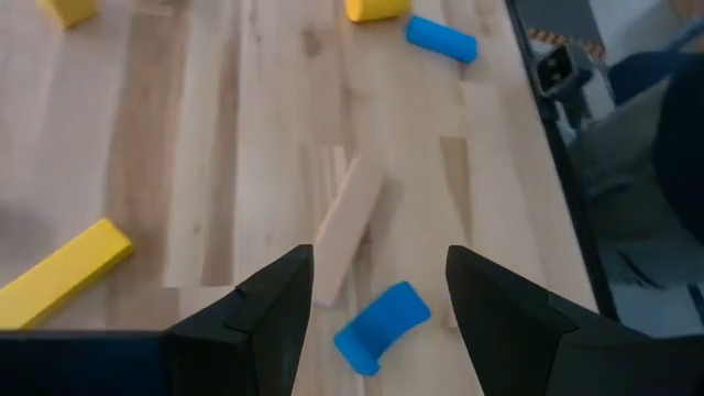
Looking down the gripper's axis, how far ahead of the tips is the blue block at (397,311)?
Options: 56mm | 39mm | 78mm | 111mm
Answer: 111mm
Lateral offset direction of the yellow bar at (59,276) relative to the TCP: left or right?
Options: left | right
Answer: left
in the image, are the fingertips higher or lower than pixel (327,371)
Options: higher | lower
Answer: higher
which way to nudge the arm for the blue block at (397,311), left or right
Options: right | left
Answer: right
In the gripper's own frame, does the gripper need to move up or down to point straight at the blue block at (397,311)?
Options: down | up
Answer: down
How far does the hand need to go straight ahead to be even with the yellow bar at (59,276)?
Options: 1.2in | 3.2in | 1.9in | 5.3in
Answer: 3.2in
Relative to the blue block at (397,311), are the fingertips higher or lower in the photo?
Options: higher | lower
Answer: higher
